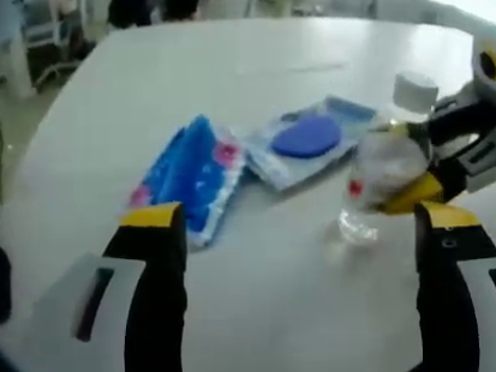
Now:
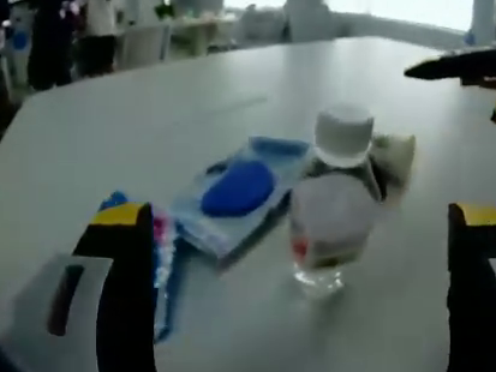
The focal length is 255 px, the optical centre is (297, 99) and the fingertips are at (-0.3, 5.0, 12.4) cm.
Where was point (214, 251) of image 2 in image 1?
[275, 183]
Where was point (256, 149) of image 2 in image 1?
[329, 107]
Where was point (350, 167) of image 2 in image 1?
[413, 125]
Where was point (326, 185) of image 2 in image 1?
[390, 142]
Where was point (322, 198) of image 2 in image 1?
[384, 153]
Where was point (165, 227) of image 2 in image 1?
[236, 154]
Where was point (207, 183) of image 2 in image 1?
[279, 126]
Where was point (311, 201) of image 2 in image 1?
[373, 154]
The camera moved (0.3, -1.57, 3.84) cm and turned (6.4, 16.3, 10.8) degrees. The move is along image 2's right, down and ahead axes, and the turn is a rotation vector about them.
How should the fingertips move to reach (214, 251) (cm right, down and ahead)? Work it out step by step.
Match in image 1: (275, 183)
Lens distortion: too large to triangulate
Estimated depth ≈ 20.2 cm
Right of the camera ≈ -8.0 cm
Down from the camera ≈ 14.5 cm
From the fingertips = (right, down, depth) - fingertips = (-8.0, 14.5, 20.2) - (-0.3, 5.0, 12.4) = (-7.7, 9.5, 7.8) cm
Would closing now pinch that exact spot? no
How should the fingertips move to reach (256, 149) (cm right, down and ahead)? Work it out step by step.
Match in image 1: (329, 107)
Lens distortion: too large to triangulate
Estimated depth ≈ 38.4 cm
Right of the camera ≈ -6.4 cm
Down from the camera ≈ 7.8 cm
From the fingertips = (right, down, depth) - fingertips = (-6.4, 7.8, 38.4) - (-0.3, 5.0, 12.4) = (-6.1, 2.8, 26.0) cm
Would closing now pinch that exact spot? no
